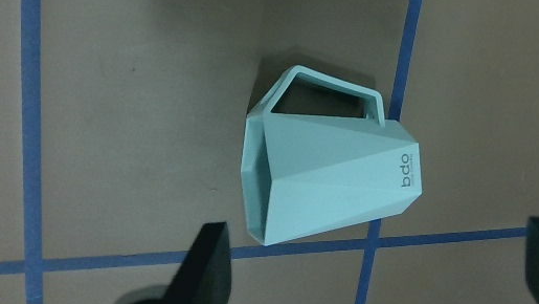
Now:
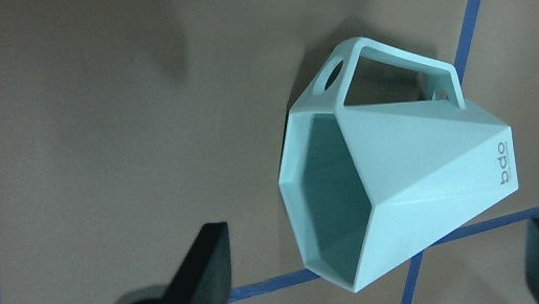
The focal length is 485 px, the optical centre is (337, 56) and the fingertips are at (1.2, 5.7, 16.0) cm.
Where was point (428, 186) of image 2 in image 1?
[325, 175]
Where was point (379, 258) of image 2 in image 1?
[283, 223]
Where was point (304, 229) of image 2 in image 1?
[252, 206]
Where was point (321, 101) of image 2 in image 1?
[261, 108]
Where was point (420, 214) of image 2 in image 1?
[320, 196]
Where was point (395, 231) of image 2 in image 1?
[295, 204]
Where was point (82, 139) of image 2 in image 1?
[100, 122]
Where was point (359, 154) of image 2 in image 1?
[271, 145]
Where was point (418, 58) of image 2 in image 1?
[346, 84]
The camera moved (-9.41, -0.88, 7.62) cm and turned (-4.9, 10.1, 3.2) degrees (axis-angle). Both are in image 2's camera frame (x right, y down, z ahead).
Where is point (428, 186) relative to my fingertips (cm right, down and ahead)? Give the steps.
Same point in image 1: (325, 175)
Lens distortion: small
With the camera's turn undone = (325, 175) rotated by (4.9, -10.1, -3.2) degrees = (245, 136)
Disparity in x = 245 - 428 = -183 px
Pixels from centre = 245 - 337 = -92 px
Depth = (focal length * move right - pixels from centre * move ahead) / disparity = (485 * (-9.41) - (-92) * 7.62) / (-183) = (-4563.85 - (-701.04)) / (-183) = -3862.81 / (-183) = 21.1 cm
Right of the camera = (x - centre x) * depth / focal length = (428 - 337) * 21.1 / 485 = 4.0 cm
Down from the camera = (y - centre y) * depth / focal length = (186 - 56) * 21.1 / 485 = 5.7 cm
Offset = (right, down, depth) - fingertips = (4.0, 5.7, 21.1) - (1.2, 5.7, 16.0) = (2.8, 0.0, 5.1) cm
Between the fingers? no
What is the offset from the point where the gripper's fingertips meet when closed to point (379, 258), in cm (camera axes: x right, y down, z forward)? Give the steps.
Same point in image 1: (283, 223)
Lens distortion: small
With the camera's turn undone = (283, 223) rotated by (4.9, -10.1, -3.2) degrees = (205, 188)
Disparity in x = 205 - 379 = -174 px
Pixels from centre = 205 - 337 = -132 px
Depth = (focal length * move right - pixels from centre * move ahead) / disparity = (485 * (-9.41) - (-132) * 7.62) / (-174) = (-4563.85 - (-1005.84)) / (-174) = -3558.01 / (-174) = 20.4 cm
Right of the camera = (x - centre x) * depth / focal length = (379 - 337) * 20.4 / 485 = 1.8 cm
Down from the camera = (y - centre y) * depth / focal length = (258 - 56) * 20.4 / 485 = 8.5 cm
Offset = (right, down, depth) - fingertips = (1.8, 8.5, 20.4) - (1.2, 5.7, 16.0) = (0.6, 2.8, 4.4) cm
Between the fingers? no
